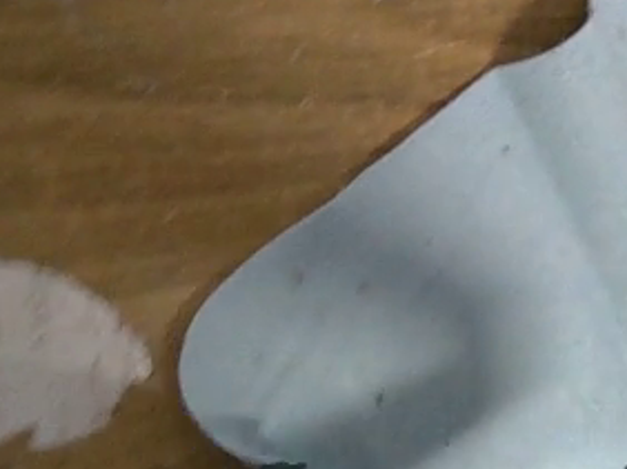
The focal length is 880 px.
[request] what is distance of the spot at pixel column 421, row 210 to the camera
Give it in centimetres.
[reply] Somewhere near 9.9 centimetres.
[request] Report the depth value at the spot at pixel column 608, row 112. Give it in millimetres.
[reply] About 108 millimetres.
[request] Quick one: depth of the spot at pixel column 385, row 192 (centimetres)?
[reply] Looks like 9.7 centimetres.
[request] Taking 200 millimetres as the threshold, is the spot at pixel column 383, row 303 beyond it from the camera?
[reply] no
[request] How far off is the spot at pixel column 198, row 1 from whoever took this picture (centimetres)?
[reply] Somewhere near 8.5 centimetres.
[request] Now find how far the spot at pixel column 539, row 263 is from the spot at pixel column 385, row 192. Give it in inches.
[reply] 1.0 inches
